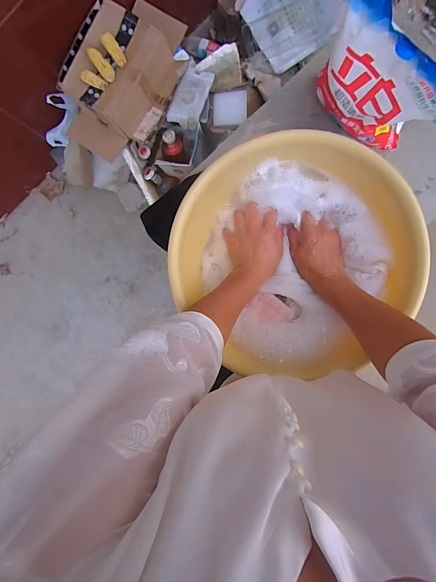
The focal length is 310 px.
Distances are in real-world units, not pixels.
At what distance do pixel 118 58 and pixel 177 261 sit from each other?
972mm

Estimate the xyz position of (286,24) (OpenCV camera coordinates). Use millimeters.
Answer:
(292, -1144, 1320)

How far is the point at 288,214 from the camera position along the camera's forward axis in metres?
0.530

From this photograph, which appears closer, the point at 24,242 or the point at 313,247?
the point at 313,247

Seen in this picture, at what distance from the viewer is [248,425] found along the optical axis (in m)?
0.247

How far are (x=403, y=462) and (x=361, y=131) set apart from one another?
3.005 feet

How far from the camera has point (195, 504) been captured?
0.184 m

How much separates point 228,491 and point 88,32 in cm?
143.4

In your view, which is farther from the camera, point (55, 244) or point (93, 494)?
point (55, 244)

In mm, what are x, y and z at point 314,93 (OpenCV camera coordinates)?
(305, -619, 966)

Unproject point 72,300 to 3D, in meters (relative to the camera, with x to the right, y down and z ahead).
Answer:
(-0.736, 0.050, 1.560)

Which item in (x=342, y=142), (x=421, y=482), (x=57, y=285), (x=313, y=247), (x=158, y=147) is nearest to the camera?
(x=421, y=482)

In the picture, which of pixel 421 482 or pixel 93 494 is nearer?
pixel 93 494

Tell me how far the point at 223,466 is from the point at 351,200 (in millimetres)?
462

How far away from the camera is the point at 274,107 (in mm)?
1007

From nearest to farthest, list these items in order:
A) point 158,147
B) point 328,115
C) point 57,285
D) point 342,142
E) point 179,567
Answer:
point 179,567 < point 342,142 < point 328,115 < point 158,147 < point 57,285

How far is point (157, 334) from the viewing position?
34.9 cm

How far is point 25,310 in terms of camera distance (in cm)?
156.8

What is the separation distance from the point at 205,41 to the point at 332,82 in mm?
875

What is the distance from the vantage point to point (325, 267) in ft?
1.662

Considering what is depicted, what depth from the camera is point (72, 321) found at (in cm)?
156.4

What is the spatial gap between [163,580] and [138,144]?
1.363 m

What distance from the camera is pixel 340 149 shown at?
0.465m
